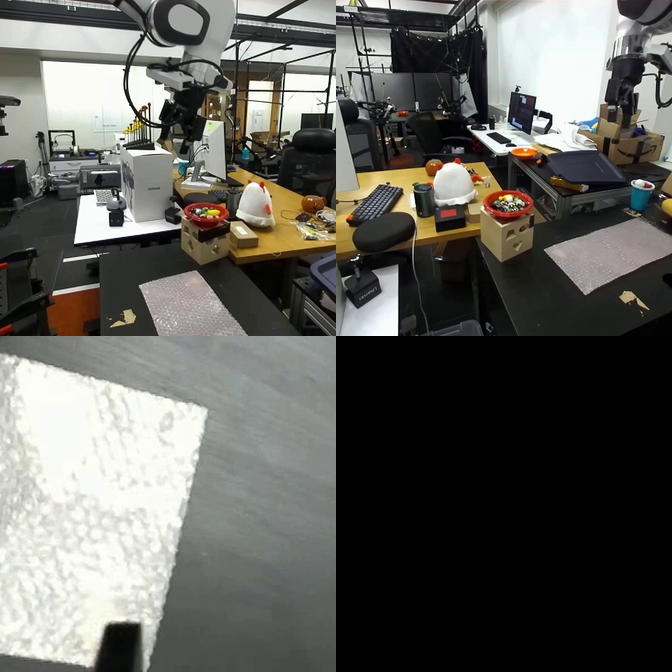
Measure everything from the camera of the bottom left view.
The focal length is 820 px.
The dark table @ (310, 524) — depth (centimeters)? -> 67.7 cm
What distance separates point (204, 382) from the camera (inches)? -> 25.1 in
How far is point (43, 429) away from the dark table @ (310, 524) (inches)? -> 9.2 in
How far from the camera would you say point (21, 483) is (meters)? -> 0.602 m
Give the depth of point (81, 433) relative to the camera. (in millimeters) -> 610 mm
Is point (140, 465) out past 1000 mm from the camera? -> No
